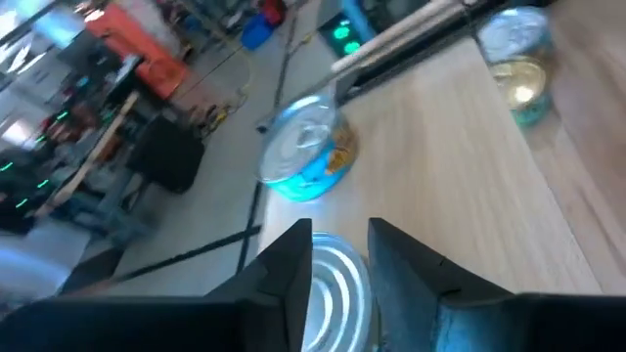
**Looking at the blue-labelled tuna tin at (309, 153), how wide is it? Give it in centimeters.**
Approximately 7.4 centimeters

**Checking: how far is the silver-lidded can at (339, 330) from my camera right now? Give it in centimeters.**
Approximately 13.3 centimeters

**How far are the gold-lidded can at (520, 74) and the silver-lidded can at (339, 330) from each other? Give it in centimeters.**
Approximately 32.7 centimeters

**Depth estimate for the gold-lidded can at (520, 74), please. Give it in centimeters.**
Approximately 32.4 centimeters

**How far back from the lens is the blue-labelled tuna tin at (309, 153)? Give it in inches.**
Approximately 8.7 inches

